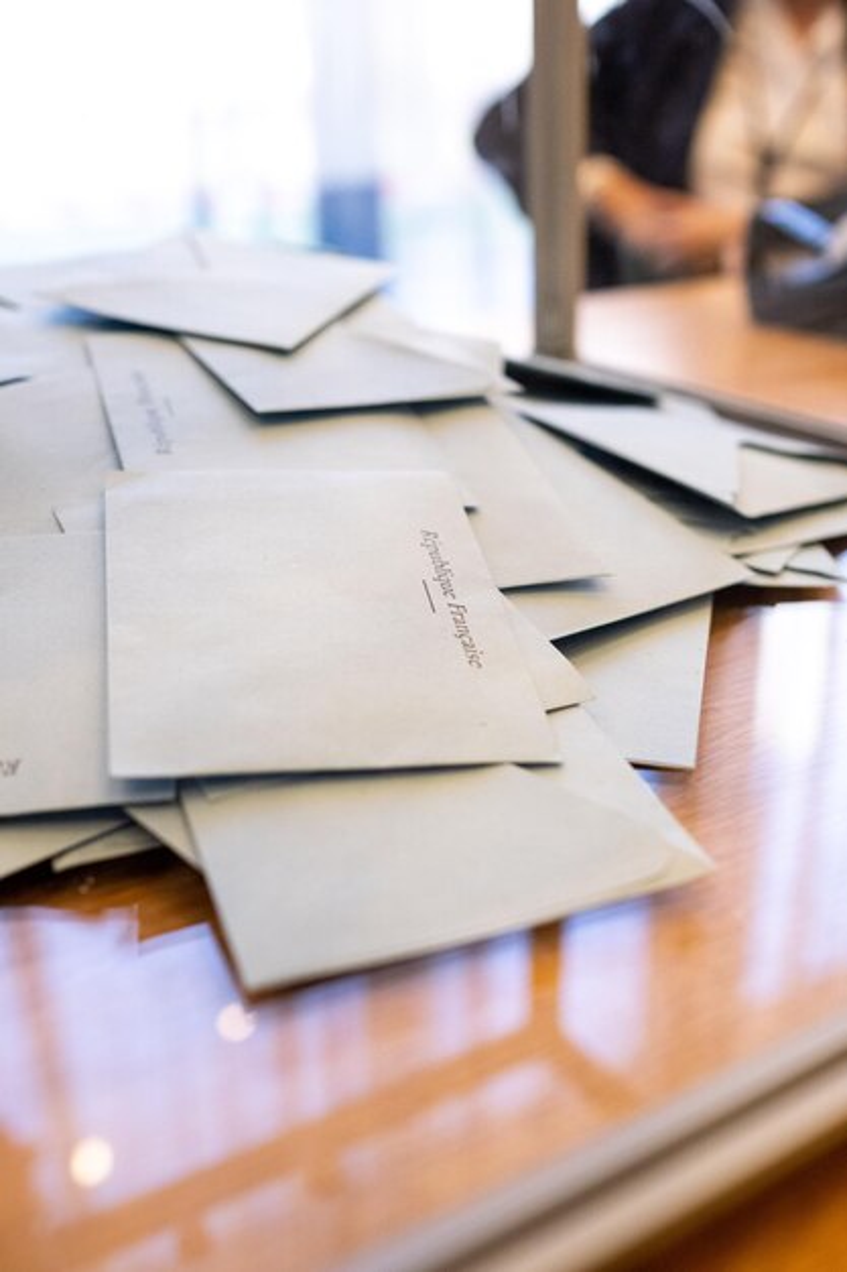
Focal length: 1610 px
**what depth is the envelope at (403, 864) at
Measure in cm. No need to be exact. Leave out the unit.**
46

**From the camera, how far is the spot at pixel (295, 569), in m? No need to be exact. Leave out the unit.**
0.52

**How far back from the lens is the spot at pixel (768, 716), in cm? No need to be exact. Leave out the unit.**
53

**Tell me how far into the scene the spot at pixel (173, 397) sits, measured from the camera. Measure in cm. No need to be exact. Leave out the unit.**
61

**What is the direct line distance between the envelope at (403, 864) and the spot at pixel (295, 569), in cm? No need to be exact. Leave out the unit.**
11

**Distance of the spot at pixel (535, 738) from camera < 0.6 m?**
yes

